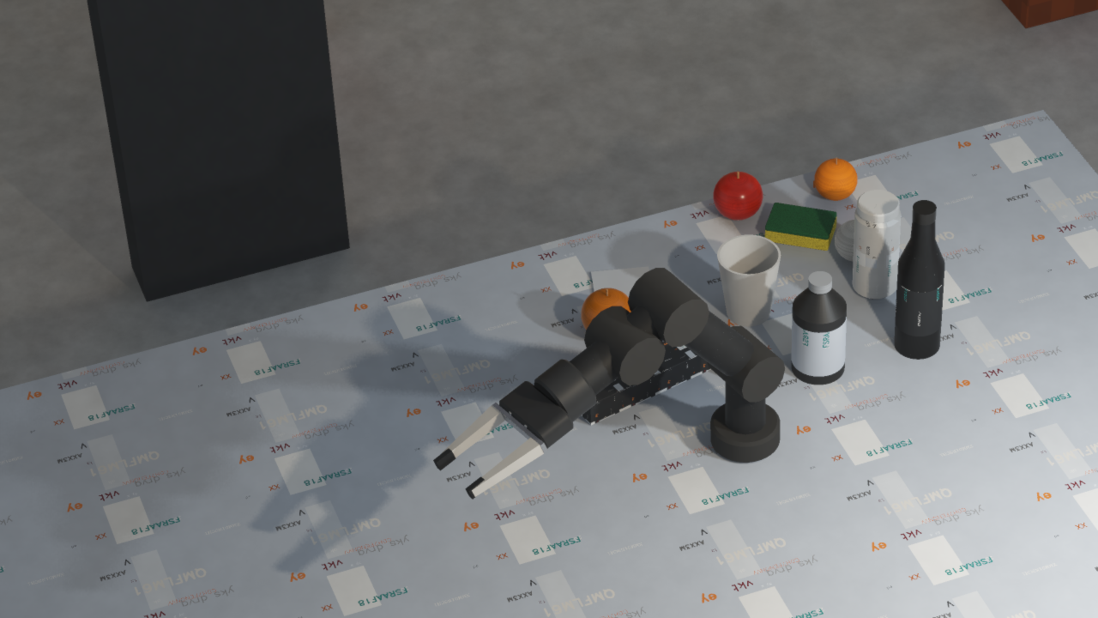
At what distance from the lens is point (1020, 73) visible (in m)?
5.67

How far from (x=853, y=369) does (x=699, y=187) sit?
1.55 m

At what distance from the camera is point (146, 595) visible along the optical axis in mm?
3673

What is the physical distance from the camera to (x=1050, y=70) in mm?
5670

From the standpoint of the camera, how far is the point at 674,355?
3.91 m

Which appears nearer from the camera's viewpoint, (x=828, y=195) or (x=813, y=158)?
(x=828, y=195)

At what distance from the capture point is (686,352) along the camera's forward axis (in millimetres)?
3914

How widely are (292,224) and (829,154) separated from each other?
0.99m

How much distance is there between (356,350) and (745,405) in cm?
55.6

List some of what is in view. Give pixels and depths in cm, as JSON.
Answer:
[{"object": "sponge", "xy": [800, 226], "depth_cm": 411.5}, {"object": "jar", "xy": [876, 244], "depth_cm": 396.4}]

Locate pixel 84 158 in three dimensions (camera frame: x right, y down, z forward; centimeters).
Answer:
(-85.8, -27.8, 558.1)

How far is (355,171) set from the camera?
5521mm

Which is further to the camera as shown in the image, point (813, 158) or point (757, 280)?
point (813, 158)

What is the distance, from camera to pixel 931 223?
12.508 feet

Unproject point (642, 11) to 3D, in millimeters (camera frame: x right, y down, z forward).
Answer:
(182, -577, 5865)

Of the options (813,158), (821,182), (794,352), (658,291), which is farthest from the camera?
(813,158)

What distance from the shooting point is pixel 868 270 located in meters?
4.00

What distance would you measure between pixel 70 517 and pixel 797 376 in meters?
0.95
